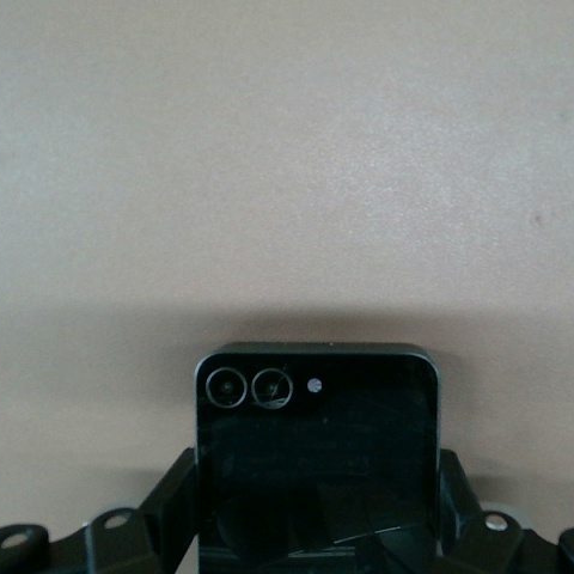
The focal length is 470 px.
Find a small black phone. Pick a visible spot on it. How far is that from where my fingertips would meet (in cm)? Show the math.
Where the fingertips would meet: pixel (320, 467), depth ≈ 16.4 cm
Small black phone: pixel (317, 433), depth ≈ 13.2 cm
Ahead = object depth - fingertip depth = 13.2 - 16.4 = -3.2 cm
Right of the fingertips ≈ 0.1 cm
Down from the fingertips ≈ -2.2 cm
Distance = √(ahead² + right² + down²) = √((-3.2)² + 0.1² + (-2.2)²) = 3.9 cm
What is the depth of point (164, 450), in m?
0.152
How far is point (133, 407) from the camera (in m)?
0.152
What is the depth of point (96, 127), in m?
0.147
